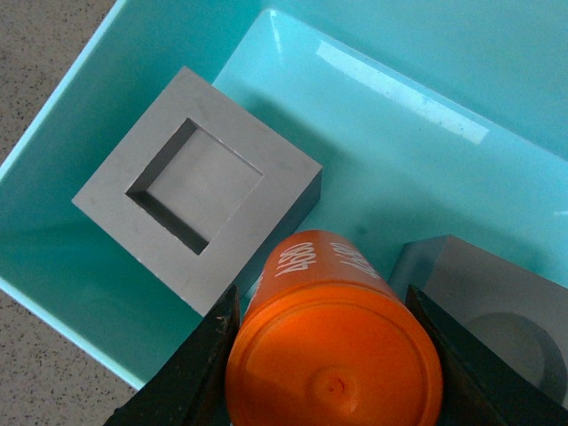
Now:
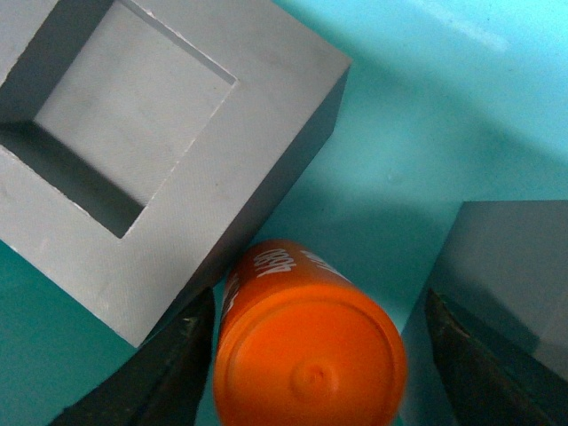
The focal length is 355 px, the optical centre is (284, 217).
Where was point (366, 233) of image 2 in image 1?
hidden
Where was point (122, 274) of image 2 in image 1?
[198, 275]
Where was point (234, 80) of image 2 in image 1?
[262, 174]
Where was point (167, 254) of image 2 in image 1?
[223, 264]
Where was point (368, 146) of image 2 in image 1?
[345, 207]
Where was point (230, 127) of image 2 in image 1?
[259, 198]
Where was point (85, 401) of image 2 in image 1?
on the gripper
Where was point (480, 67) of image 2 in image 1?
[418, 157]
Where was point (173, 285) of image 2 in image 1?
[225, 281]
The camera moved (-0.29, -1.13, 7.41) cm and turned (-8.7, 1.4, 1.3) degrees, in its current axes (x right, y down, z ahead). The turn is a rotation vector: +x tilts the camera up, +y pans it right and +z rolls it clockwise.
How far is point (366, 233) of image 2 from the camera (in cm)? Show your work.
Same point in image 1: hidden, so can't triangulate
Estimated depth ≈ 15.5 cm
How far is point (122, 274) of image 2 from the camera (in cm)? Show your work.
Same point in image 1: (198, 275)
Lens distortion: small
Without the rotation = (198, 275) rotated by (8.7, -1.4, -1.3) degrees = (191, 223)
Shift in x = 191 - 122 = 69 px
Pixels from centre = 191 - 284 = -93 px
Depth = (focal length · move right - pixels from centre · move ahead) / shift = (355 · (-0.29) - (-93) · 7.41) / 69 = (-102.95 - (-689.13)) / 69 = 586.18 / 69 = 8.5 cm
